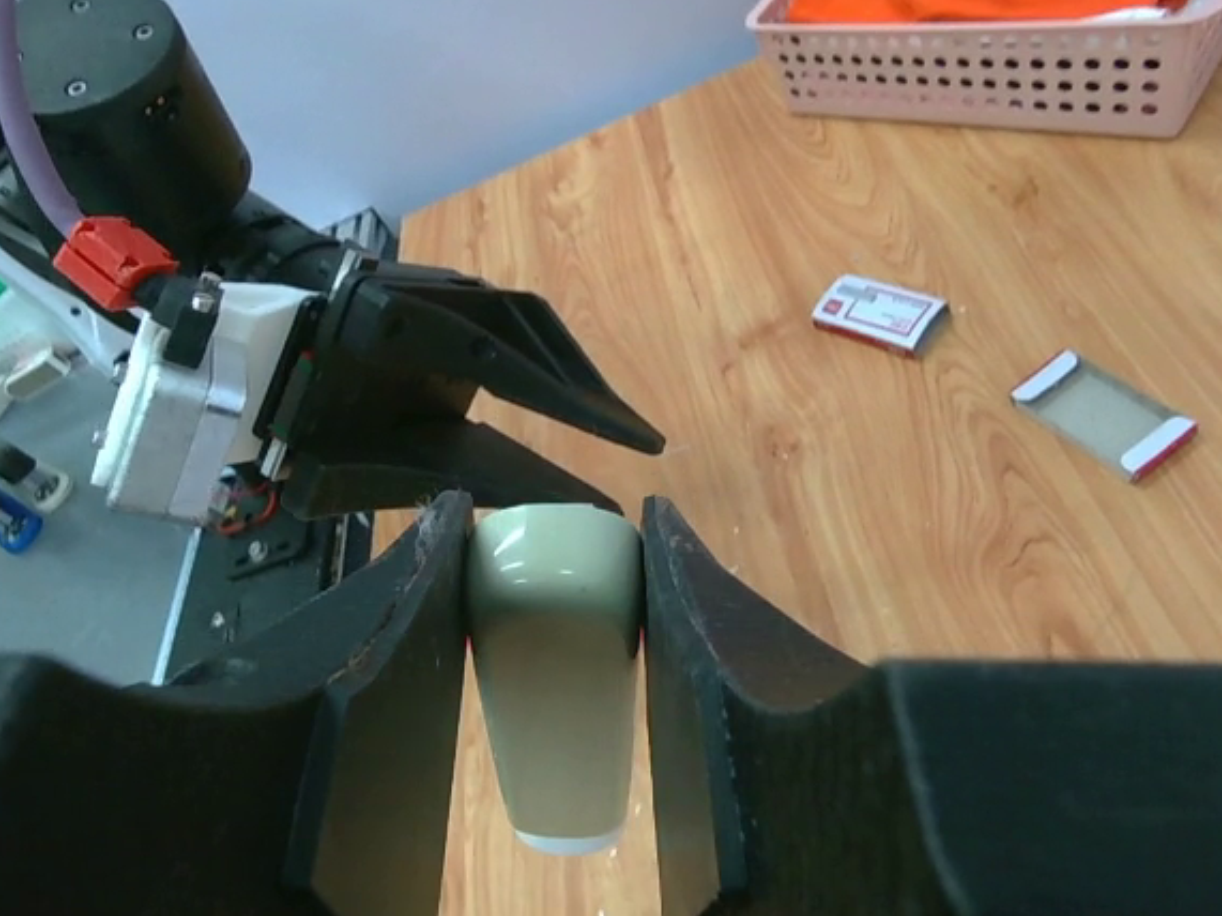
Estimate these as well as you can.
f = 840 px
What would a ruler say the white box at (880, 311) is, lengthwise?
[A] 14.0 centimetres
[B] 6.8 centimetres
[B]
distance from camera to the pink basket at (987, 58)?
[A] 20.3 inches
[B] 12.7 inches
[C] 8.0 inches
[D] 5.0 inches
[A]
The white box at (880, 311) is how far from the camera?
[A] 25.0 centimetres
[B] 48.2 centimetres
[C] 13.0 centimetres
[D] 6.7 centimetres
[B]
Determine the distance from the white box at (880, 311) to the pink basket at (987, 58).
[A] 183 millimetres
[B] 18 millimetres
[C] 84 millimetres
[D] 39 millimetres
[A]
